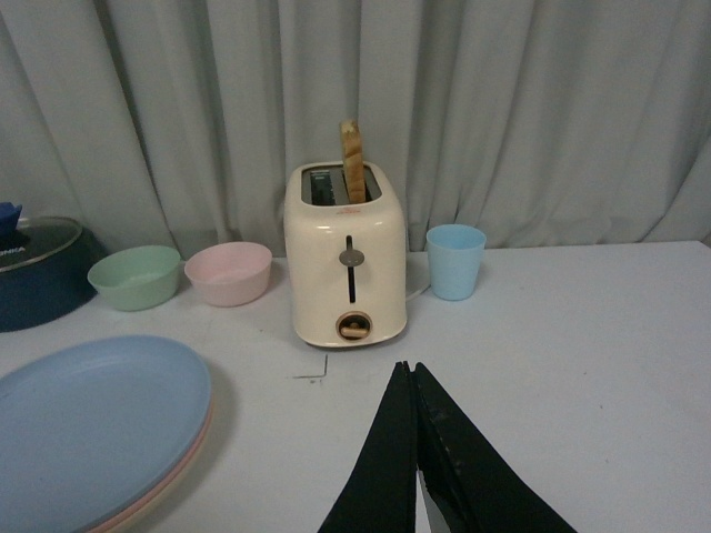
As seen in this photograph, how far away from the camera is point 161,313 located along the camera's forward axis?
1.941ft

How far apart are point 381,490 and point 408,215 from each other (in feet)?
2.03

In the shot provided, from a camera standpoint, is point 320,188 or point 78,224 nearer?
point 320,188

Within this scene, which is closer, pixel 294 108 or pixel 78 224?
pixel 294 108

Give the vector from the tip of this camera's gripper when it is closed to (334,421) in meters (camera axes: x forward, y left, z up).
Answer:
(0.319, 0.028, -0.119)

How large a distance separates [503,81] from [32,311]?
0.67 m

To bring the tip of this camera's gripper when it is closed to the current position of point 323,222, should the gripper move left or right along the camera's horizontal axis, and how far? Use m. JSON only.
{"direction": "left", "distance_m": 0.040}

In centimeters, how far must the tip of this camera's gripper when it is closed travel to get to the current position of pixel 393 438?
2.6

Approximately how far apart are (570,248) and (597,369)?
0.29m

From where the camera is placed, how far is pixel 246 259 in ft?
2.17

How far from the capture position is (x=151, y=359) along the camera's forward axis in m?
0.48

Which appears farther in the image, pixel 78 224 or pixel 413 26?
pixel 78 224

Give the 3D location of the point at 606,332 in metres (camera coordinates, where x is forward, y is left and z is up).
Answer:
(0.530, -0.302, -0.073)

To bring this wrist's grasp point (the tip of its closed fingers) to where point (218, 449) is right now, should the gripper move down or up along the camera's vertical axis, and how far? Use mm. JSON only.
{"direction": "down", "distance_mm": 137}

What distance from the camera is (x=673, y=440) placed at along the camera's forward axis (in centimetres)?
39.5

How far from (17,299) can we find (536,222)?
73.0 cm

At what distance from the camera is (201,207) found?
0.65 m

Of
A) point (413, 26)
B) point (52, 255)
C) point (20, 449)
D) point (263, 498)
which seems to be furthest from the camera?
point (52, 255)

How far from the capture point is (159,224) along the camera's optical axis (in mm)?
662

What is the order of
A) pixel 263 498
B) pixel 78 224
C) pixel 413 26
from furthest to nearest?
pixel 78 224 > pixel 413 26 > pixel 263 498

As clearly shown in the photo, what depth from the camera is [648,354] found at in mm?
493

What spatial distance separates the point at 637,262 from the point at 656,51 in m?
0.29

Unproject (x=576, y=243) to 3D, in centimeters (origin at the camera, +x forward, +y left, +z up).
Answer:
(71.9, -35.9, 4.6)

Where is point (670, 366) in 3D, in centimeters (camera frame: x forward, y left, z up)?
(47.6, -34.2, -10.3)

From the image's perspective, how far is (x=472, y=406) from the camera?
1.430ft

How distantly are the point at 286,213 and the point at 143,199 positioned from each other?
28.4cm

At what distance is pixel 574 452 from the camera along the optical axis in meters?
0.39
